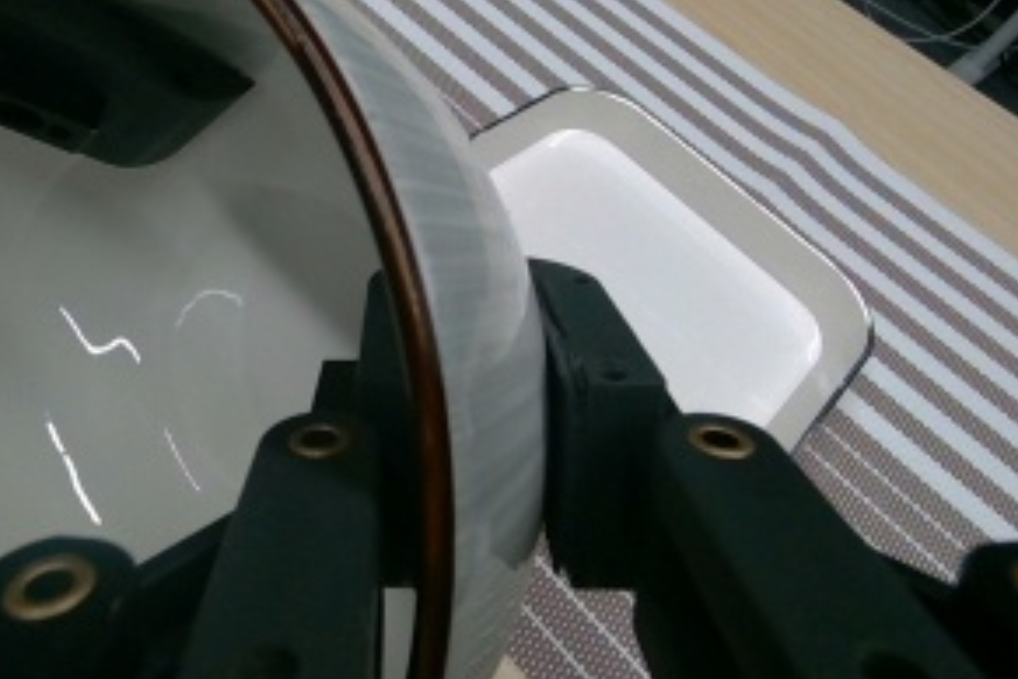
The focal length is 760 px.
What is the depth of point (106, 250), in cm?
14.4
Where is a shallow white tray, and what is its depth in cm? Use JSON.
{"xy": [739, 302], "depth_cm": 28.6}
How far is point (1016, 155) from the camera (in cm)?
39.8
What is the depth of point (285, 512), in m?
0.059
